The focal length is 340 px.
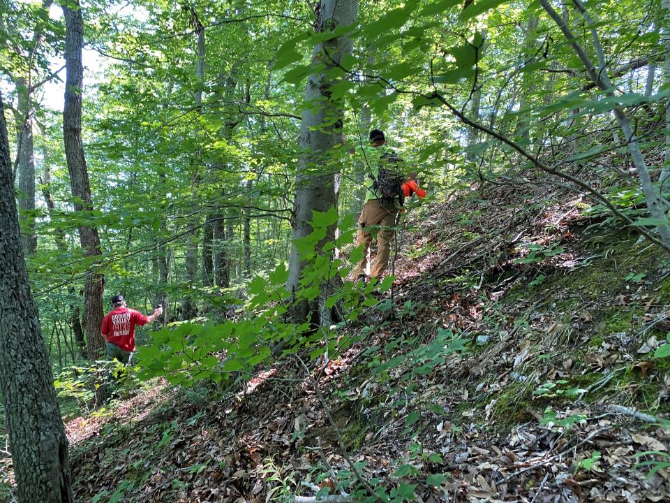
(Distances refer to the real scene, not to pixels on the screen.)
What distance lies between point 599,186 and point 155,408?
23.2ft

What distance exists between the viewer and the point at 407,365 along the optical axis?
11.0ft

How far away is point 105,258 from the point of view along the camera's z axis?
373 cm

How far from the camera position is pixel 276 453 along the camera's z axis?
3199mm

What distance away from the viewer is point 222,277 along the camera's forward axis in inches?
415

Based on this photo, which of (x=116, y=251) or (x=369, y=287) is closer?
(x=369, y=287)

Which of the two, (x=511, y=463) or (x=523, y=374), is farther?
(x=523, y=374)

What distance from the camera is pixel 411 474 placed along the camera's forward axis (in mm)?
2066

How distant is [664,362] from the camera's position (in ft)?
6.70

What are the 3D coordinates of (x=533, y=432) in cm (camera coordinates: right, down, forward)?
(125, 114, 217)

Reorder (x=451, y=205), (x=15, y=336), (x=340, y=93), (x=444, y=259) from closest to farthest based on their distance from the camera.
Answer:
(x=340, y=93)
(x=15, y=336)
(x=444, y=259)
(x=451, y=205)

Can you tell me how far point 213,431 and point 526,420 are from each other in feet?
11.2

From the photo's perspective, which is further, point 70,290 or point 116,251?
point 70,290

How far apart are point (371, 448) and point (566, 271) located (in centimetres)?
244

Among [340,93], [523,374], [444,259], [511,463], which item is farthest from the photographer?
[444,259]

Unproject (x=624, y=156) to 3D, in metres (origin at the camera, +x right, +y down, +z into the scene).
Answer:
(2.62, -0.86, 3.11)

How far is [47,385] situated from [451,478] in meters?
4.10

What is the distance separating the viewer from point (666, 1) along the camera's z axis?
85.2 inches

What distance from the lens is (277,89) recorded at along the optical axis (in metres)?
14.7

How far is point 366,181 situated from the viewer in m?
5.16

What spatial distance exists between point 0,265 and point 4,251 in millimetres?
152

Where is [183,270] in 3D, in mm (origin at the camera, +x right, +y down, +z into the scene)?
(-7071, 898, 16109)

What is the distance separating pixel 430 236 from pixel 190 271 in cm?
690
